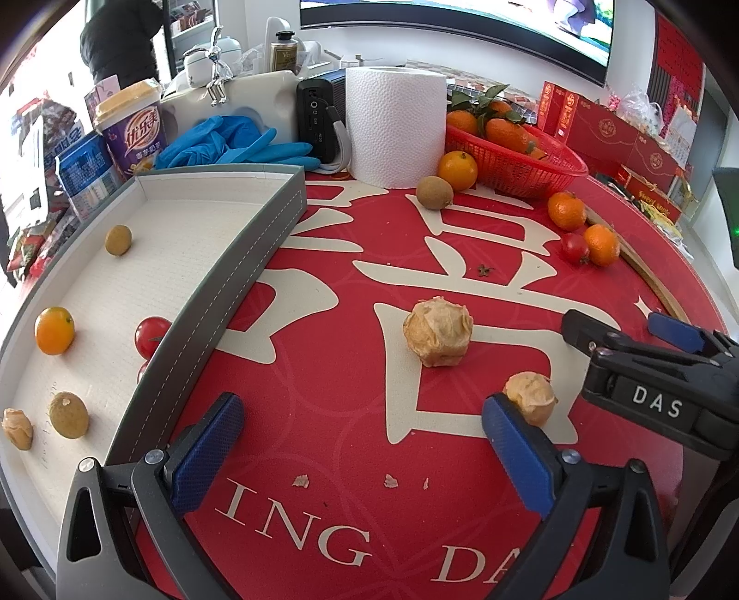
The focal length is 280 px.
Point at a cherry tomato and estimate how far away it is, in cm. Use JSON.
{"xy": [151, 337], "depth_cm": 10.7}
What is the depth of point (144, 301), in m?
0.142
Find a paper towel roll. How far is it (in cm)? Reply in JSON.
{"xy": [396, 125], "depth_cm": 17.0}
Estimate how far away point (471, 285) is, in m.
0.153
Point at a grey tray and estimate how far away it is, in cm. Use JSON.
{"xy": [259, 259], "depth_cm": 14.9}
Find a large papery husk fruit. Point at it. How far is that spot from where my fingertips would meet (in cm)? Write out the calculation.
Where the fingertips would meet: at (361, 389), depth ~ 13.1 cm
Large papery husk fruit: at (438, 331), depth ~ 10.8 cm
Forward = object depth - fingertip depth = 10.8 - 13.1 = -2.3 cm
Right of the fingertips ~ 3.0 cm
Down from the fingertips ~ -2.8 cm
Straight-line distance = sqrt(forward**2 + right**2 + down**2) = sqrt((-2.3)**2 + 3.0**2 + (-2.8)**2) = 4.7 cm
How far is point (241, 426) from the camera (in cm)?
10.4
